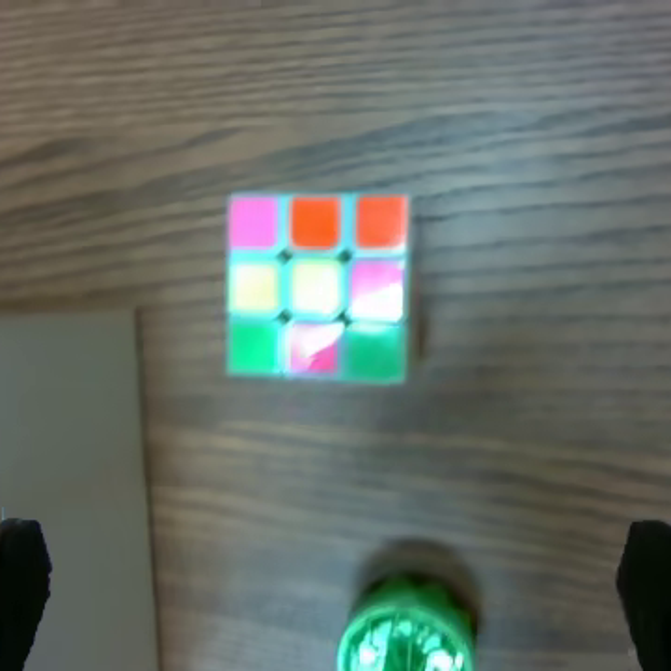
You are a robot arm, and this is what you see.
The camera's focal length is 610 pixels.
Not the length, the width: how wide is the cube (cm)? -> About 5.5 cm
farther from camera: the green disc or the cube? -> The green disc
